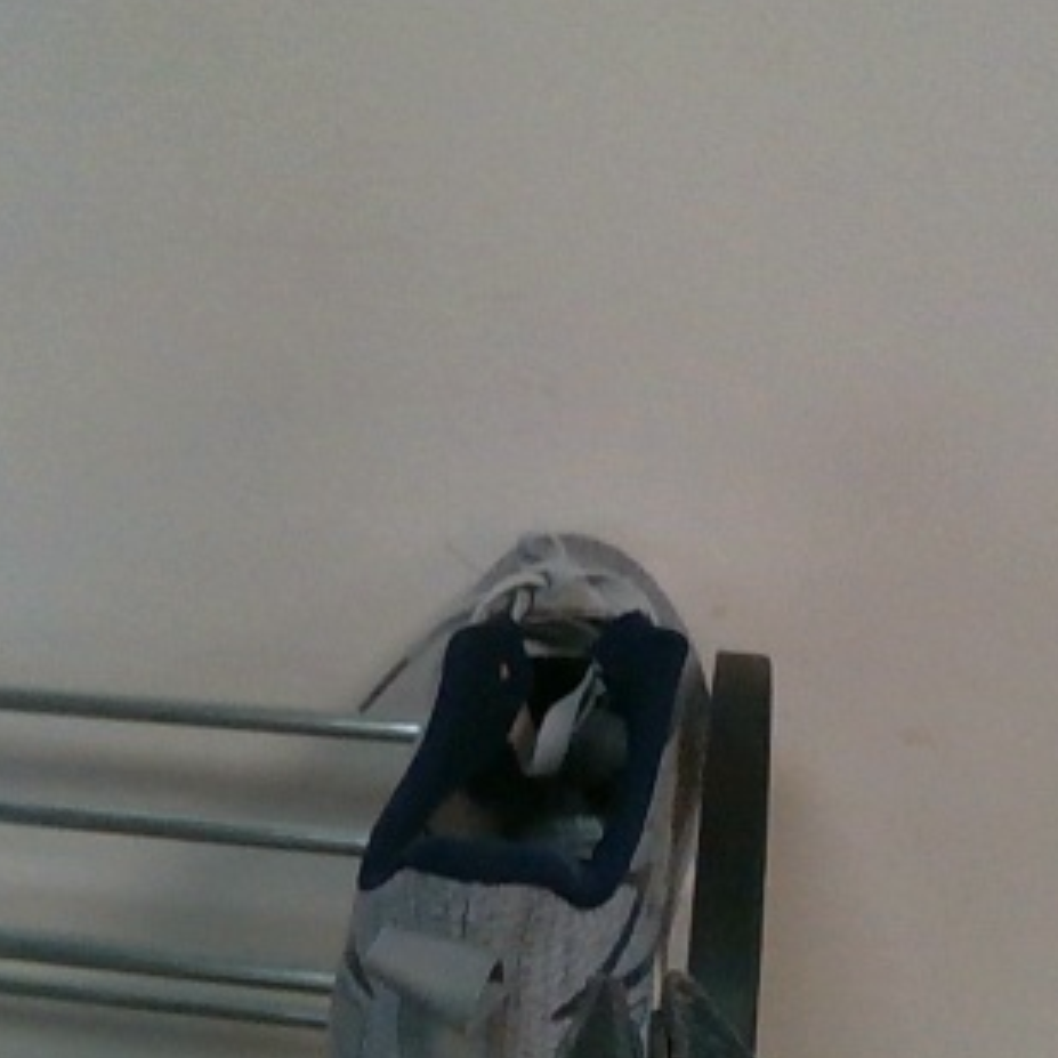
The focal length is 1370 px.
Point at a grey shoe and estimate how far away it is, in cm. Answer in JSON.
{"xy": [501, 891], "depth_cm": 27.8}
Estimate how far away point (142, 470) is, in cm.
48.6
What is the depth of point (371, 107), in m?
0.405
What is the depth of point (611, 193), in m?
0.411
